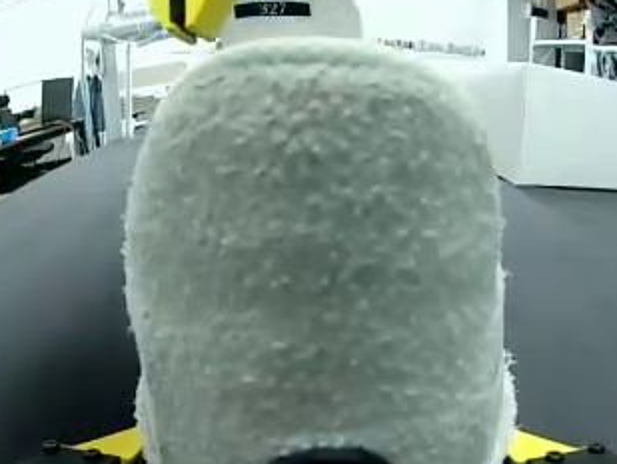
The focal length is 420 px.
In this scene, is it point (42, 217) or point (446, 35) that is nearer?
point (42, 217)

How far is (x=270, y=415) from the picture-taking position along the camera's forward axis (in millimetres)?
59

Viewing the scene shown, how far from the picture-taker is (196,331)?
0.198ft

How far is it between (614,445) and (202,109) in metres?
0.169

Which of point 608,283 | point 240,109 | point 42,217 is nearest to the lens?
point 240,109

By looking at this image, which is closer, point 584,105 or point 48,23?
point 584,105

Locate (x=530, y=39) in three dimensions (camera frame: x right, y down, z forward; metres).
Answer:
(2.567, -2.358, 4.099)

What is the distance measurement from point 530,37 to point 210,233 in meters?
5.368

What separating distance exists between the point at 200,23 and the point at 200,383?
3.50 inches

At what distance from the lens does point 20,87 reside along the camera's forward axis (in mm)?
4104

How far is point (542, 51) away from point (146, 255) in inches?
210.11

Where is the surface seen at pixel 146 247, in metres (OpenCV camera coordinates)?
(-0.025, 0.002, 0.062)

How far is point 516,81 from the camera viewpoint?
15.89 inches

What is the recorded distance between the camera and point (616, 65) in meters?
2.738

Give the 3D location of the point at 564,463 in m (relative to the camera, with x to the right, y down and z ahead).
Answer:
(0.052, 0.045, 0.063)

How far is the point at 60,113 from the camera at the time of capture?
196.6 centimetres

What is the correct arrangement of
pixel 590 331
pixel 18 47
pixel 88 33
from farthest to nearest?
1. pixel 18 47
2. pixel 88 33
3. pixel 590 331

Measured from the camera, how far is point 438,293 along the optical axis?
60 mm

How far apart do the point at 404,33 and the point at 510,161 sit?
4.407 meters

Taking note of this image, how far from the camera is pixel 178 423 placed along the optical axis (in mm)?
61

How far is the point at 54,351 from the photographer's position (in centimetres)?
17.7

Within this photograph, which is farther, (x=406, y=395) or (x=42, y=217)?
(x=42, y=217)

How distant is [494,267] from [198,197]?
48mm
